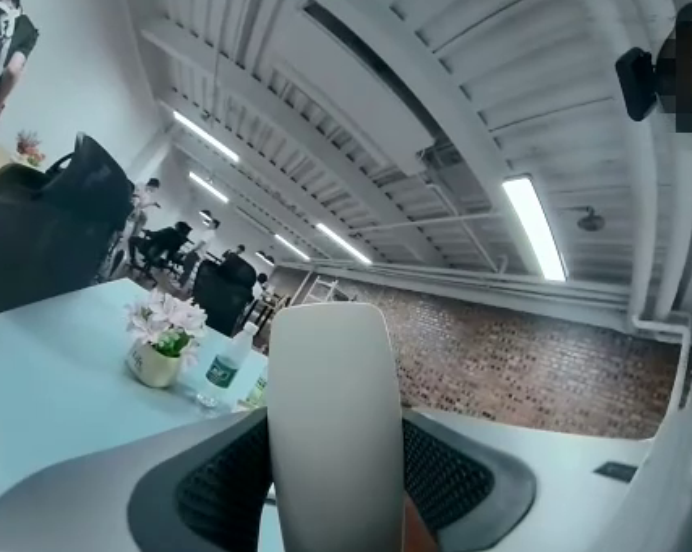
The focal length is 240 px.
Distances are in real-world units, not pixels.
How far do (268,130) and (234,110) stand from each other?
2.004 feet

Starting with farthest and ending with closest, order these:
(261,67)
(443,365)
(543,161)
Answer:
(443,365) > (261,67) > (543,161)

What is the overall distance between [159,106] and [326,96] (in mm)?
3140

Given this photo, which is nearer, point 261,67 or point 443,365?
point 261,67

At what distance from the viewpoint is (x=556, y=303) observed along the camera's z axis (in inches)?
92.90

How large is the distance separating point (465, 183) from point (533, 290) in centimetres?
142.6

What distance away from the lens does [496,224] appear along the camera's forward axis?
2.51 m

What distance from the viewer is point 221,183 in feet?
14.84

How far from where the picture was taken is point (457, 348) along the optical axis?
3276 mm

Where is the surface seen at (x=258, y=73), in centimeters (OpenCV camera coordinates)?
(-95.5, -229.0, 222.5)

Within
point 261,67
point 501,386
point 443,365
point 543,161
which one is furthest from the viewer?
point 443,365

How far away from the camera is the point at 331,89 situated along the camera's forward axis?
174.7 centimetres

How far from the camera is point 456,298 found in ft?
11.73

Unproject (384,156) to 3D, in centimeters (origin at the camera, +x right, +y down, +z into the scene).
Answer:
(38.2, -117.4, 226.2)

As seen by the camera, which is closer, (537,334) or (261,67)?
(261,67)

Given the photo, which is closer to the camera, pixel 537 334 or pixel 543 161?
pixel 543 161

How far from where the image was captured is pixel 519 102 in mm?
1392

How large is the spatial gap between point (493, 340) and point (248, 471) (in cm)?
364.6

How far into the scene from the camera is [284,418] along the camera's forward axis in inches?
3.37

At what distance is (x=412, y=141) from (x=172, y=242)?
11.881 feet

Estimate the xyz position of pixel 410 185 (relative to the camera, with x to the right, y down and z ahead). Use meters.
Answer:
(0.797, -1.120, 2.886)

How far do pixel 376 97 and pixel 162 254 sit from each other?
3.69 m

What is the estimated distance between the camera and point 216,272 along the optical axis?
1463mm
